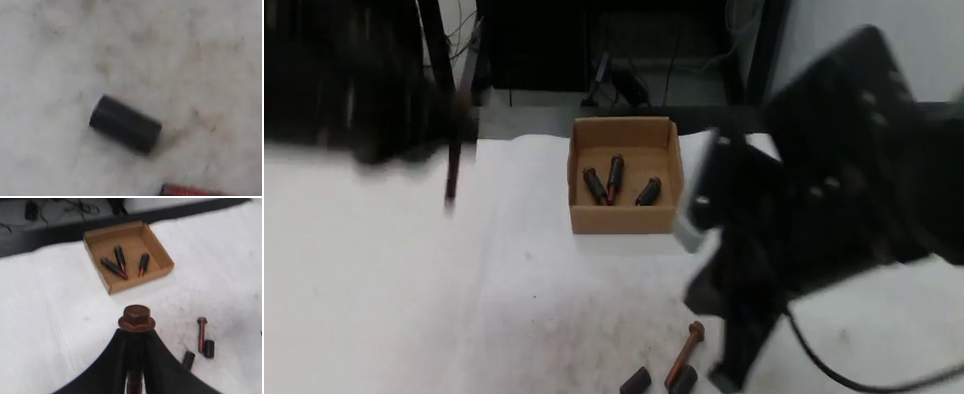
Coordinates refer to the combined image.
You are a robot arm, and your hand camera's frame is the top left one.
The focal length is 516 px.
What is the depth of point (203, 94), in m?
0.278
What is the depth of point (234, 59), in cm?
28.4
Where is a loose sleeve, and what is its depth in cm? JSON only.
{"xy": [124, 124], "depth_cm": 25.3}
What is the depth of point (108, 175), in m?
0.262
